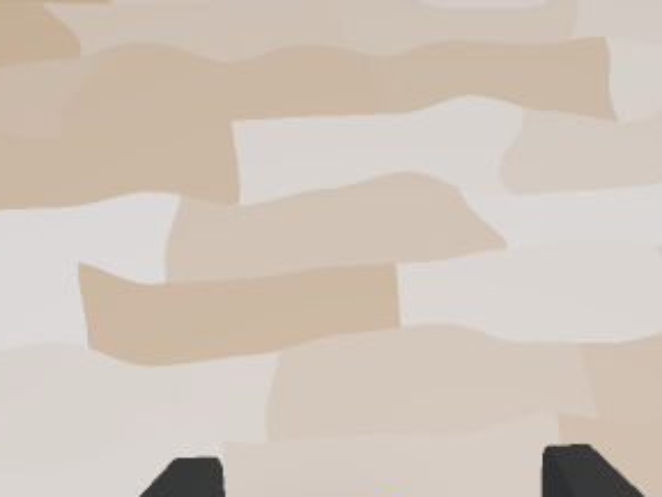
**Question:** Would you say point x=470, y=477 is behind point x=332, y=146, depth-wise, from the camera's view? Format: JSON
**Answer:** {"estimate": false}

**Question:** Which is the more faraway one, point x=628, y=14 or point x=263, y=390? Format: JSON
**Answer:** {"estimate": "point x=628, y=14"}

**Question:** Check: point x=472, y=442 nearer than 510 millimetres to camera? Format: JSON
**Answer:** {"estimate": true}

